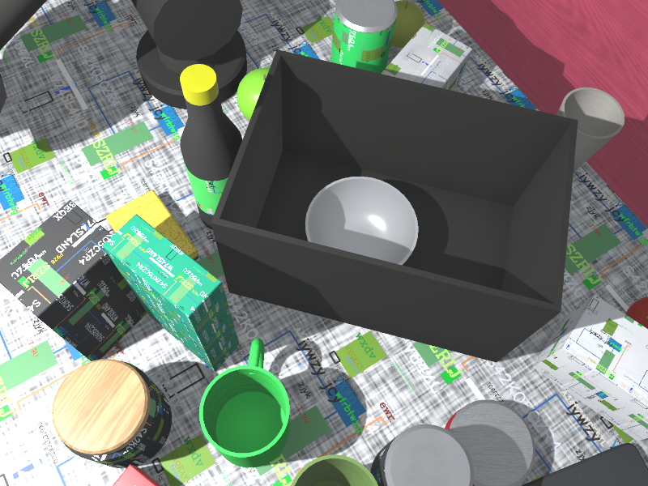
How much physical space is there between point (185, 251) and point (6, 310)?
19.9cm

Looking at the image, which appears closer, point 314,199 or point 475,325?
point 475,325

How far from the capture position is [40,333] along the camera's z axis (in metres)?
0.637

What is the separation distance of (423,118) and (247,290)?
0.847ft

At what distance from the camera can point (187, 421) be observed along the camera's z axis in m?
0.607

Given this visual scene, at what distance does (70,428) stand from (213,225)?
0.204 m

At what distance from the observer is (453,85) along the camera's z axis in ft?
2.546

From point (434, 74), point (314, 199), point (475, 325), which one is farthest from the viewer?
point (434, 74)

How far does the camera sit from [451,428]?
23.06 inches

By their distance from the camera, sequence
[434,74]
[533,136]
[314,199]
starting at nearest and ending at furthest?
[533,136] < [314,199] < [434,74]

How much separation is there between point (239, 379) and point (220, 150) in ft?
0.702

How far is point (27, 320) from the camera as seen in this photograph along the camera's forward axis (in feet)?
2.107

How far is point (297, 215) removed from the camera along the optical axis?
27.88 inches

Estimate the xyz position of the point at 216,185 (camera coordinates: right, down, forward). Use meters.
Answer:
(-0.107, -0.057, 0.602)

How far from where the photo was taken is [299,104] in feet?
2.153

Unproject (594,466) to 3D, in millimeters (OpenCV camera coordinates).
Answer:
(267, 221, 597)

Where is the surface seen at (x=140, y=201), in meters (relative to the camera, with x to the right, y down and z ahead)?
(-0.207, -0.047, 0.682)

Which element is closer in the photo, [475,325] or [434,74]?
[475,325]

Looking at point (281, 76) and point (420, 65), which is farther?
point (420, 65)

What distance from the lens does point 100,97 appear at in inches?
30.26

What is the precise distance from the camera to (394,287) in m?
0.538

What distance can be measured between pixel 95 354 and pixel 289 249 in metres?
0.244

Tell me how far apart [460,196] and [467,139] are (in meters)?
0.108
